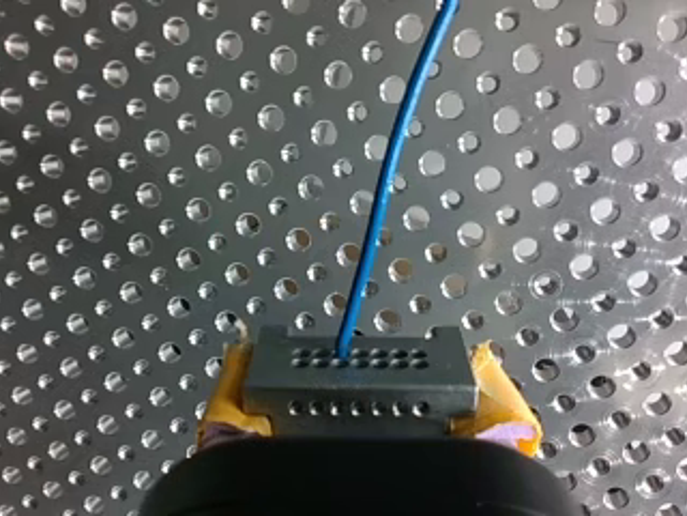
- Depth-wise, how much farther is the spot at (619, 127) than the grey connector at (359, 373)? Roughly is fine.
- 10 cm
- Is it the spot at (430, 265) or the spot at (170, 450) that's closer to the camera?
- The spot at (430, 265)
- Compute the depth of the spot at (559, 302) in camera coordinates. Roughly is fine.
- 23 cm
